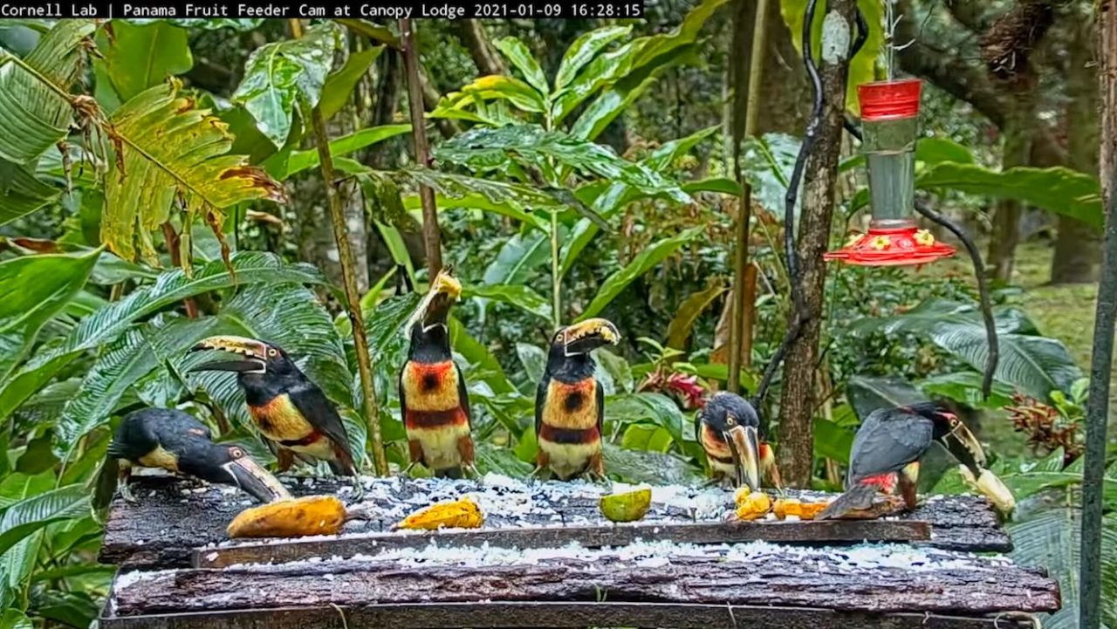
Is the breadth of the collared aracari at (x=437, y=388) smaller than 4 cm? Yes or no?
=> no
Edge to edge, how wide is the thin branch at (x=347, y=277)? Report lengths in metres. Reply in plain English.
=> The width of the thin branch at (x=347, y=277) is 0.017 m.
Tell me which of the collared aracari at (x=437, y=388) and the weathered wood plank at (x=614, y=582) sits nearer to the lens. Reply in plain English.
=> The collared aracari at (x=437, y=388) and the weathered wood plank at (x=614, y=582) differ in depth, and the closer of them is the weathered wood plank.
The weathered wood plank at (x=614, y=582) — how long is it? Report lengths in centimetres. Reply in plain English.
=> The maximum extent of the weathered wood plank at (x=614, y=582) is roughly 111.0 cm.
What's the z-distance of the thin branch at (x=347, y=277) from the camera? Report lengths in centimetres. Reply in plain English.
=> Looking through the camera, the thin branch at (x=347, y=277) is about 282.2 cm away.
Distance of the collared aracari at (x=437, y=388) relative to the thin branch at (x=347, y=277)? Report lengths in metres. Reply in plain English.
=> The direct distance between the thin branch at (x=347, y=277) and the collared aracari at (x=437, y=388) works out to 0.444 m.
